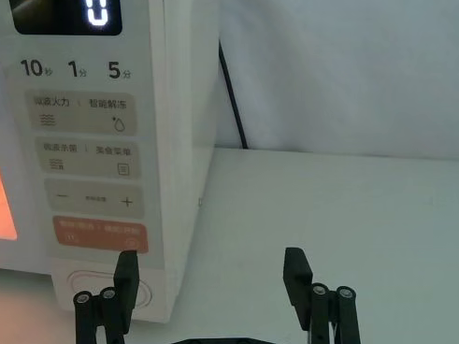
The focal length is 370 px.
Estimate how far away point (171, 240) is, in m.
0.22
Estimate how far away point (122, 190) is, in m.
0.20
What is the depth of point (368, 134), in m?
0.46
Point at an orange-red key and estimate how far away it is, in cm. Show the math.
Location: (98, 236)
Endpoints: (54, 229), (147, 239)
Apparent span = √((147 − 54)² + (239 − 229)²) = 94 px
True span ≈ 5.7 cm
Depth = focal length × true span / apparent span = 370 × 5.7 / 94 = 22.4 cm
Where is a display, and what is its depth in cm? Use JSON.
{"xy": [95, 8], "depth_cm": 15.9}
